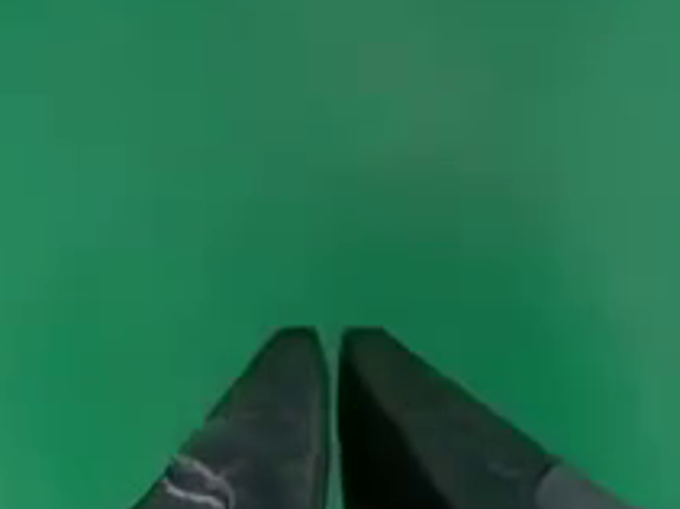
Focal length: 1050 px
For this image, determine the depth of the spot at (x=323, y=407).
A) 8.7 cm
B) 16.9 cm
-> A) 8.7 cm
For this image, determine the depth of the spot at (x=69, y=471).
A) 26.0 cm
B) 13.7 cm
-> B) 13.7 cm
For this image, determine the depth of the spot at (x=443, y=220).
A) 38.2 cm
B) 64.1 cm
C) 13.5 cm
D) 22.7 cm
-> C) 13.5 cm
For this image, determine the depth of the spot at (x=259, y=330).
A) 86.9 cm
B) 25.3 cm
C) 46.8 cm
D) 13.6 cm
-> D) 13.6 cm
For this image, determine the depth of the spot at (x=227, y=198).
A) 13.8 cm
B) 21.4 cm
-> A) 13.8 cm
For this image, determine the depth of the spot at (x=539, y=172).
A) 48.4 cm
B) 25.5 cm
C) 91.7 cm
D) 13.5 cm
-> D) 13.5 cm
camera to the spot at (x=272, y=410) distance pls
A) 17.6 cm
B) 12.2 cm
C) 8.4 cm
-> C) 8.4 cm
